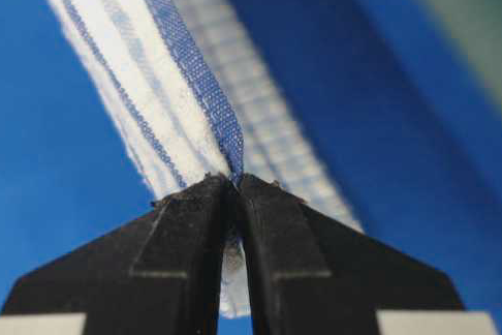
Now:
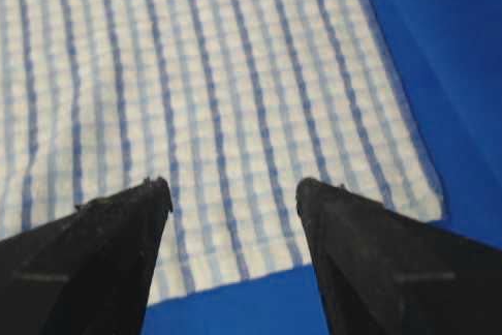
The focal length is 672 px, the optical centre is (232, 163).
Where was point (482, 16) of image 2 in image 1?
[286, 46]
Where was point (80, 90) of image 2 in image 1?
out of view
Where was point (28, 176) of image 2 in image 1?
out of view
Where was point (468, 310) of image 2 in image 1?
on the gripper
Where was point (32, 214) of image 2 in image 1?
out of view
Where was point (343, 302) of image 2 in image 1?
on the gripper
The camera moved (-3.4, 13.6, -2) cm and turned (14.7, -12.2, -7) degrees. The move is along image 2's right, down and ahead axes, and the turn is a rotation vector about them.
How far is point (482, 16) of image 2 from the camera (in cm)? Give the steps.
Same point in image 1: (286, 46)
Lens distortion: small
Corrected for the turn = (286, 46) rotated by (-14.7, 12.2, 7) degrees = (438, 235)
Parallax in y = 235 - 16 = 219 px
Pixels from centre = 235 - 163 = 72 px
Depth = (focal length * move down - pixels from centre * move ahead) / parallax = (672 * 13.6 - 72 * (-2)) / 219 = (9139.2 - (-144)) / 219 = 9283.2 / 219 = 42.4 cm
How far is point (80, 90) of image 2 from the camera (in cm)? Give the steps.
Same point in image 1: out of view, so can't triangulate
Depth ~ 39.7 cm
